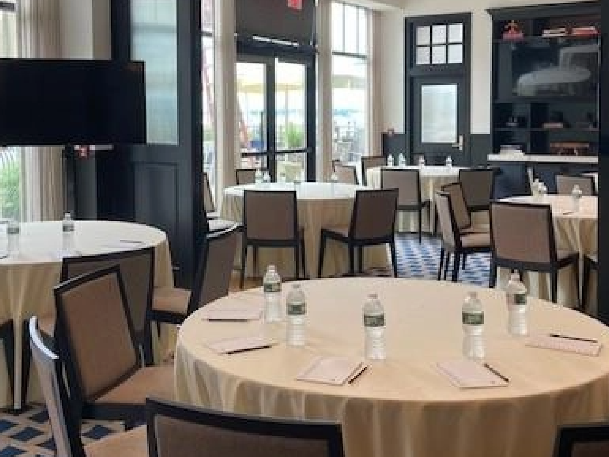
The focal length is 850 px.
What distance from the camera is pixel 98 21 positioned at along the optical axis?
762cm

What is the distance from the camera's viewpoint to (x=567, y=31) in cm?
1239

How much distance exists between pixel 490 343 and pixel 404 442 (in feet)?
2.22

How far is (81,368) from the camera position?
330 cm

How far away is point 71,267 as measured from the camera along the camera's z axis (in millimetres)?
4142

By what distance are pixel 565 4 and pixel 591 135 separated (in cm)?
195

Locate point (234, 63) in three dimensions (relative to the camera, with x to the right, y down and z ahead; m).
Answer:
(-0.86, -2.02, 10.44)

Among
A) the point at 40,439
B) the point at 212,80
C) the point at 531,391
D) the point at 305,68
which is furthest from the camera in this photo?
the point at 305,68

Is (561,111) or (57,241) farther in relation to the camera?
(561,111)

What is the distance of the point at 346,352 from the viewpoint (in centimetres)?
287

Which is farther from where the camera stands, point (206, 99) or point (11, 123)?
point (206, 99)

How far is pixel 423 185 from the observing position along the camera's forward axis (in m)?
11.0

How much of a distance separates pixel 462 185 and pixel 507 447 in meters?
7.11

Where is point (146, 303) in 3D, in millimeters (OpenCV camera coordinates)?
(-802, 380, 4354)

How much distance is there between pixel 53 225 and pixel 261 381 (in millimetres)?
3727

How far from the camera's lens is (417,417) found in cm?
240

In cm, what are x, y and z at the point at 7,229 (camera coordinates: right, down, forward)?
(-172, 0, 497)

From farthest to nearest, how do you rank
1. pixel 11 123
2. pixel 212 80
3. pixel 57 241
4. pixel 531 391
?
pixel 212 80 → pixel 11 123 → pixel 57 241 → pixel 531 391

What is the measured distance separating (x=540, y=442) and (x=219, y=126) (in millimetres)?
8227

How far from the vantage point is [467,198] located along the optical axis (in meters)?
10.1

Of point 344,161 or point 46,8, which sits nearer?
point 46,8

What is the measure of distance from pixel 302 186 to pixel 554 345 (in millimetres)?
6473

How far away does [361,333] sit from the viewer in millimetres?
3098
